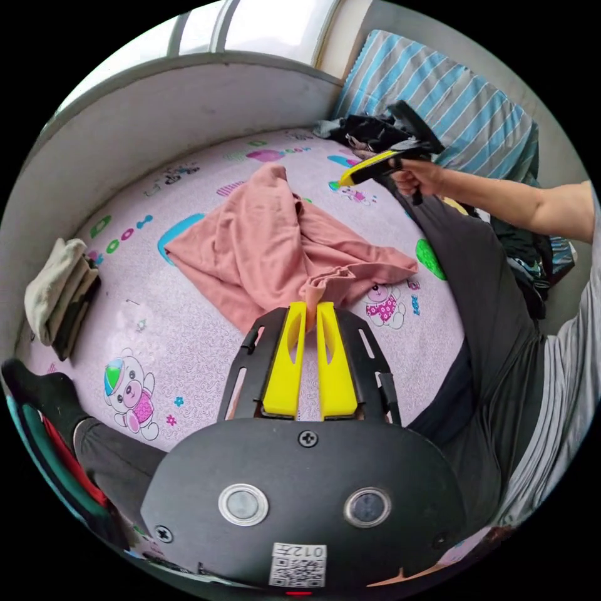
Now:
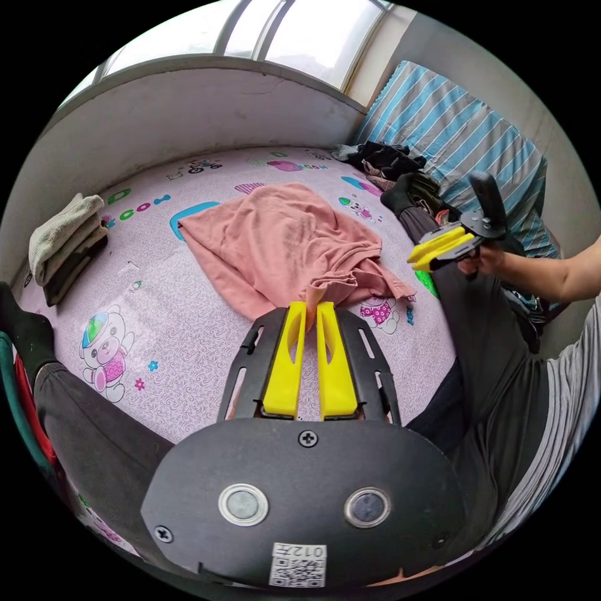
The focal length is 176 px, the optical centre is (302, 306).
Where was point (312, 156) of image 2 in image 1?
[293, 138]
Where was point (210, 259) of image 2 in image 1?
[209, 283]
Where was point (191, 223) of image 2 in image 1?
[178, 247]
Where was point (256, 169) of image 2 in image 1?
[236, 165]
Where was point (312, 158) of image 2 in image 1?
[293, 141]
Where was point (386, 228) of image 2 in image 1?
[382, 209]
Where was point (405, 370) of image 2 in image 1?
[414, 363]
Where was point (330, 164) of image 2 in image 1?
[313, 144]
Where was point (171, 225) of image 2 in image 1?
[160, 250]
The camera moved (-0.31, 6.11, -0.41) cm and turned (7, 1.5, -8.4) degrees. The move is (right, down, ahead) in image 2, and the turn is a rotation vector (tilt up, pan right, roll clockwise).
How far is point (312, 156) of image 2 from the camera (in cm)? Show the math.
Match in image 1: (293, 138)
Lens distortion: too large to triangulate
Depth ≈ 88.2 cm
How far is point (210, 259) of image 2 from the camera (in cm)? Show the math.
Match in image 1: (209, 283)
Lens distortion: too large to triangulate
Depth ≈ 32.0 cm
